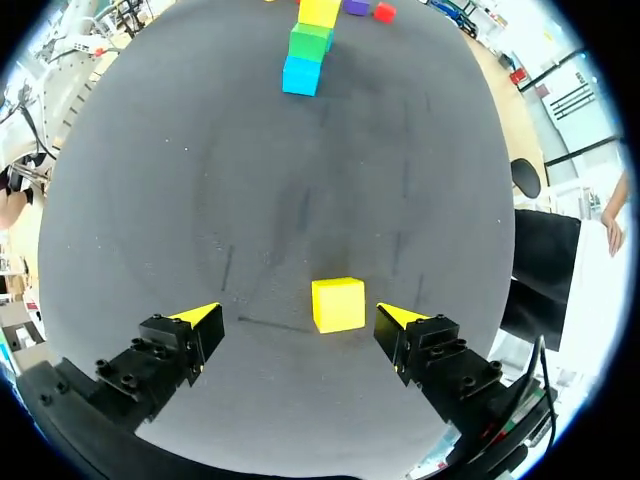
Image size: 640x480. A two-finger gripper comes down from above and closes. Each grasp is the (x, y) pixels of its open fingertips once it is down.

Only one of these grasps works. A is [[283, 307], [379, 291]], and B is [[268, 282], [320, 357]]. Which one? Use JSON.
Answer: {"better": "A", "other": "slips"}

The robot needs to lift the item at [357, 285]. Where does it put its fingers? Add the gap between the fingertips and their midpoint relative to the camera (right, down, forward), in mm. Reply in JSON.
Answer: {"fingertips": [[298, 304], [368, 295]], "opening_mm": 52, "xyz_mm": [19, 48, 145]}

